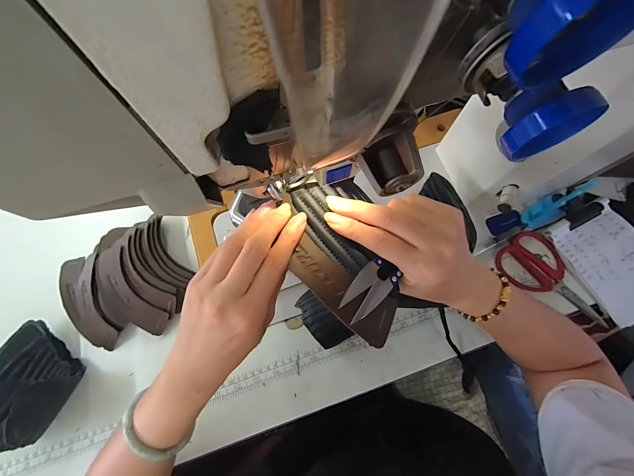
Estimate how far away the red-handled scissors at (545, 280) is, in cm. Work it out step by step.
Edge pixels: (509, 238), (607, 330)
Actual span across the view ~ 18.0 cm
Apparent span = sqrt((607 - 509)**2 + (330 - 238)**2) = 134 px
Focal length ~ 290 px
Depth = focal length * actual span / apparent span = 290 * 18.0 / 134 = 39.0 cm
